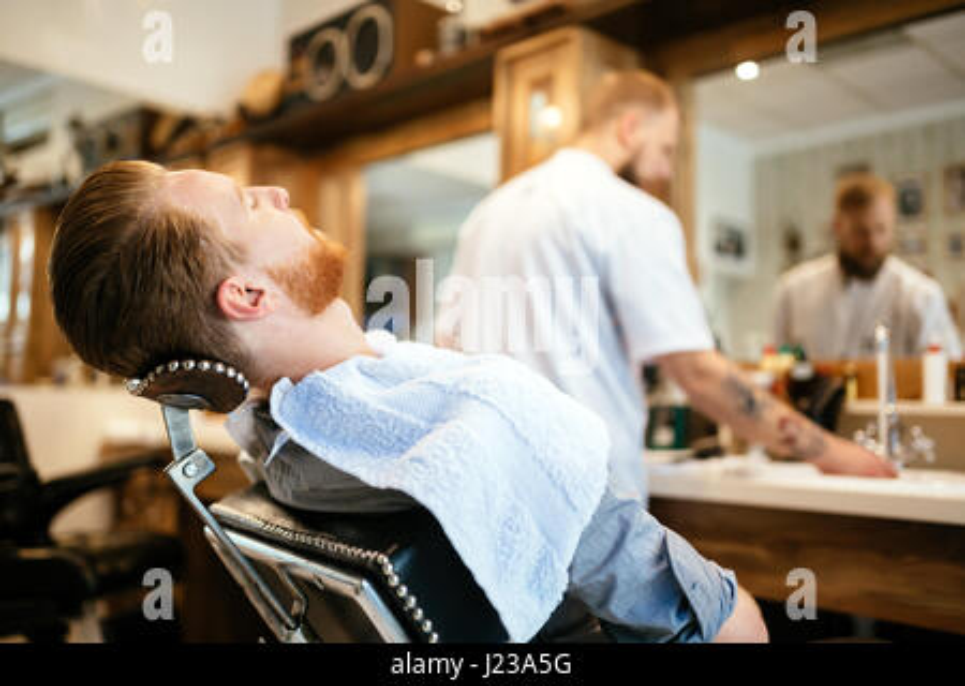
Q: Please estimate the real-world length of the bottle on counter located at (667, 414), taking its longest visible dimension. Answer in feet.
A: ~0.6 feet
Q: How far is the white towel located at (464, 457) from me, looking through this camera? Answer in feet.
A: ~4.7 feet
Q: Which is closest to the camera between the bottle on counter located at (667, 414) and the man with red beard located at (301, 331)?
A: the man with red beard
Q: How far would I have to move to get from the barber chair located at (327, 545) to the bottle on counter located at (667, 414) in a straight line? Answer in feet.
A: ~5.3 feet
